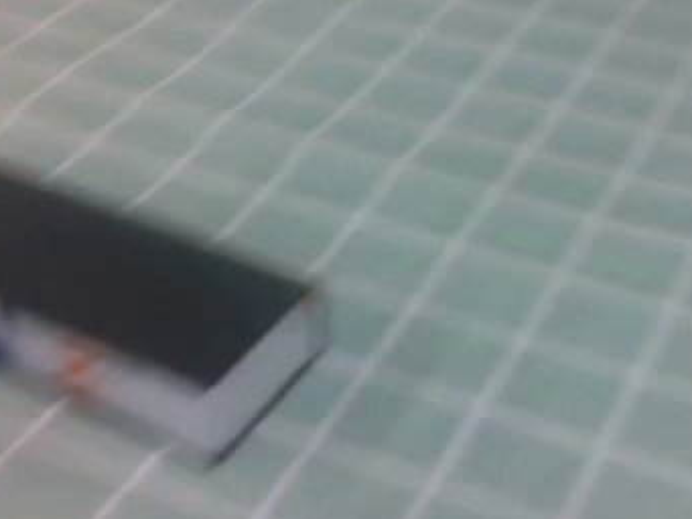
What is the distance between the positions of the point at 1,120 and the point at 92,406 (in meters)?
0.21

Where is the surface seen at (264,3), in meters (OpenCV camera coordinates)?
(-0.045, -0.145, 0.706)

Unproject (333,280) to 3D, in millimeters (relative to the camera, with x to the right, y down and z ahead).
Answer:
(-5, 9, 527)

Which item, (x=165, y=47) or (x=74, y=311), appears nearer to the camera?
(x=74, y=311)

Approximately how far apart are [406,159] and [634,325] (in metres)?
0.15

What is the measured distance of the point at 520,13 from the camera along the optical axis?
0.68m

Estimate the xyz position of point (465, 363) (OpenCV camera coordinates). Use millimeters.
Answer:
(47, 42, 485)

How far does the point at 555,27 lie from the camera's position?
67.2cm

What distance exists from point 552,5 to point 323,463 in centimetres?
34.6

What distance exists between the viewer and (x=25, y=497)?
1.480 feet

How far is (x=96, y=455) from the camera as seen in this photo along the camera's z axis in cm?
46.4

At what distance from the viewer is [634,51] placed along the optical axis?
648 mm

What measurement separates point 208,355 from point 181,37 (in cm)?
28.9

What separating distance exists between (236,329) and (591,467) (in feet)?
0.46

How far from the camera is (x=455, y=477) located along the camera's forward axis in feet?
1.45

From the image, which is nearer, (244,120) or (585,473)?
(585,473)

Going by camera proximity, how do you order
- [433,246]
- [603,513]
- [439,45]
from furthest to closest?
1. [439,45]
2. [433,246]
3. [603,513]

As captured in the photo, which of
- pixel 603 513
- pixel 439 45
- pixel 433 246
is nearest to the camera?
pixel 603 513

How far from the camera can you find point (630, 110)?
0.61 meters

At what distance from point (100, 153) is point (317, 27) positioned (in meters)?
0.15

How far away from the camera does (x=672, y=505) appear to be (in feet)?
1.40

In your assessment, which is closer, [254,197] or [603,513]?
[603,513]

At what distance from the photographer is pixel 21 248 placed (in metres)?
0.49
